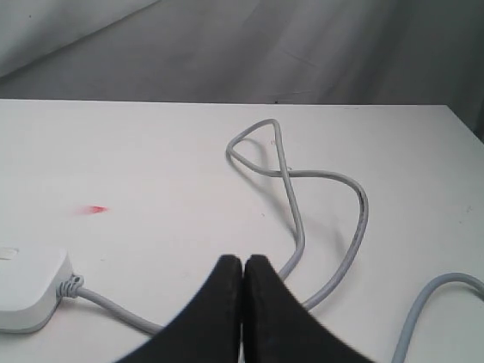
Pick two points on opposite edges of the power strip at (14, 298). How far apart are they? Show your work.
Real size ≈ 7.0 cm
Edges: (12, 332), (18, 245)
Size in pixels = sqrt((18 - 12)^2 + (332 - 245)^2) = 87 px
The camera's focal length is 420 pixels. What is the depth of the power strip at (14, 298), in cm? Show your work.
Depth = focal length * real size / size in pixels = 420 * 7.0 / 87 = 33.8 cm
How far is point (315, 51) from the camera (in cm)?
90.3
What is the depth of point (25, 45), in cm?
88.4
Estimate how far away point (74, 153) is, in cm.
53.4
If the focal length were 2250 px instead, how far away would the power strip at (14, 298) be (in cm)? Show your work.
Depth = focal length * real size / size in pixels = 2250 * 7.0 / 87 = 181.0 cm
